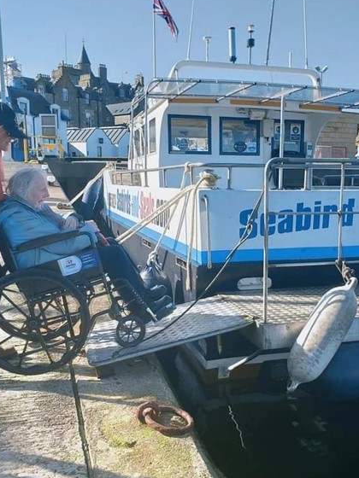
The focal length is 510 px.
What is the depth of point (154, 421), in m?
3.21
